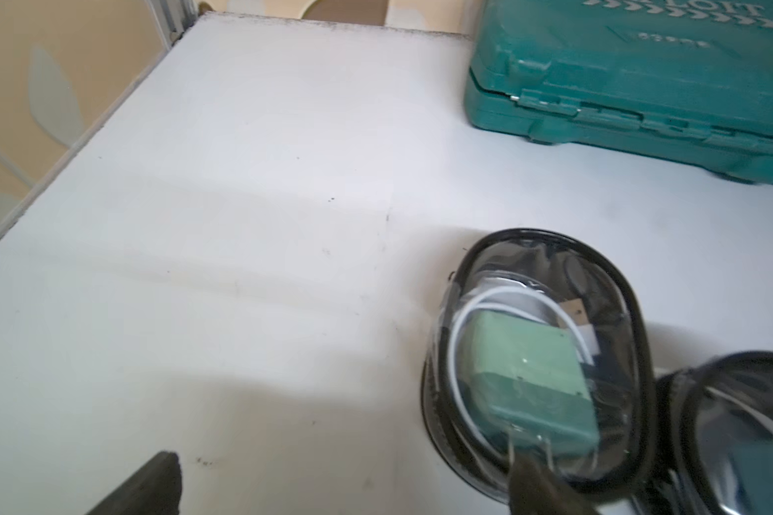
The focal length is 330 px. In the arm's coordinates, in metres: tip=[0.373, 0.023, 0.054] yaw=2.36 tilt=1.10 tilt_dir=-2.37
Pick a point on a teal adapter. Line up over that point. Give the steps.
Teal adapter: at (535, 393)
Spot straight below the gripper: (341, 487)
Offset right in the picture ≈ 0.067 m
Offset up in the picture ≈ 0.024 m
Picture right, in the arm's axes = (cos(yaw), sin(yaw)) = (cos(2.36), sin(2.36)) = (-0.710, 0.704)
Picture up, in the arm's axes = (-sin(yaw), cos(yaw)) = (-0.704, -0.710)
Move = offset right × picture right + offset up × picture up = 0.067 × (-0.710, 0.704) + 0.024 × (-0.704, -0.710) = (-0.064, 0.030) m
New position = tip + move = (0.373, 0.023) + (-0.064, 0.030) = (0.309, 0.053) m
Distance to move = √((-0.064)² + 0.030²) = 0.071 m
Lined up before the move (within 0.02 m)? 0.071 ≥ 0.02, so no
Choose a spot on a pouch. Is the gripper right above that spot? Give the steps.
Pouch: at (592, 294)
Spot straight below the gripper: (341, 487)
Offset right in the picture ≈ 0.106 m
Offset up in the picture ≈ 0.064 m
Picture right, in the arm's axes = (cos(yaw), sin(yaw)) = (cos(2.36), sin(2.36)) = (-0.710, 0.704)
Picture up, in the arm's axes = (-sin(yaw), cos(yaw)) = (-0.704, -0.710)
Move = offset right × picture right + offset up × picture up = 0.106 × (-0.710, 0.704) + 0.064 × (-0.704, -0.710) = (-0.120, 0.029) m
New position = tip + move = (0.373, 0.023) + (-0.120, 0.029) = (0.253, 0.052) m
Distance to move = √((-0.120)² + 0.029²) = 0.123 m
Lined up (within 0.02 m)? 0.123 ≥ 0.02, so no
